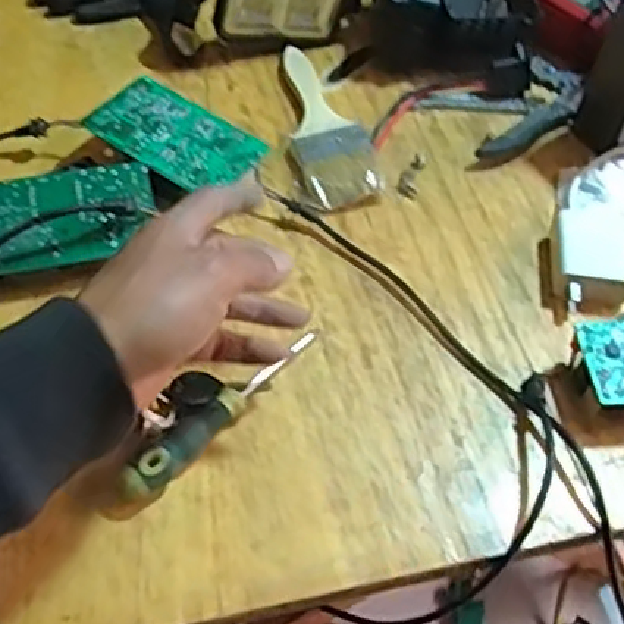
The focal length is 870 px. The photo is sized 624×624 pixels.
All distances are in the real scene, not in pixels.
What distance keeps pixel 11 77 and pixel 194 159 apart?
20.4 centimetres

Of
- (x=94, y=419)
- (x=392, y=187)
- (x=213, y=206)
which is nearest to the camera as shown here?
(x=94, y=419)

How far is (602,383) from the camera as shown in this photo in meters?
0.515

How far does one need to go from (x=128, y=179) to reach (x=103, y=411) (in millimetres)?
245

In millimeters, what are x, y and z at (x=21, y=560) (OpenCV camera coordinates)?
(-154, 130, 471)

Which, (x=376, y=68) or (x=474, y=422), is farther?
(x=376, y=68)

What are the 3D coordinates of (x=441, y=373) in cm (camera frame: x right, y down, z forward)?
(8.0, 3.8, 54.8)

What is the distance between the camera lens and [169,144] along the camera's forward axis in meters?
0.606

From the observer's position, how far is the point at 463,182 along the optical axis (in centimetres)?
64.6

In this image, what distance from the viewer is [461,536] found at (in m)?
0.494

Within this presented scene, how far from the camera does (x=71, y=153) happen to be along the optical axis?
2.113ft

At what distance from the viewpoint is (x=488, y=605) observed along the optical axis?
100.6 cm

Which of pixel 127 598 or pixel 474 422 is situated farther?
pixel 474 422

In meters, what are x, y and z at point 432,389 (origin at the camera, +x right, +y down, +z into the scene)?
(0.074, 0.047, 0.543)

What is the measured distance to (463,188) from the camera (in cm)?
64.3

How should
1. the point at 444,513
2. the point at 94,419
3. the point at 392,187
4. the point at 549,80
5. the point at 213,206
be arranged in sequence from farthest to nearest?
the point at 549,80, the point at 392,187, the point at 444,513, the point at 213,206, the point at 94,419

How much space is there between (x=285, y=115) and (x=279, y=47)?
77mm

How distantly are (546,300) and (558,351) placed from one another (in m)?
0.039

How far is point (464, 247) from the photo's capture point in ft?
2.001

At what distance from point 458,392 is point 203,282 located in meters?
0.213

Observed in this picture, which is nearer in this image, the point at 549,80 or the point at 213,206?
the point at 213,206

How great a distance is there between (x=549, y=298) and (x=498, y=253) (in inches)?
1.90

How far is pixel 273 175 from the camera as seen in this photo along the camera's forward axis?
0.642 m
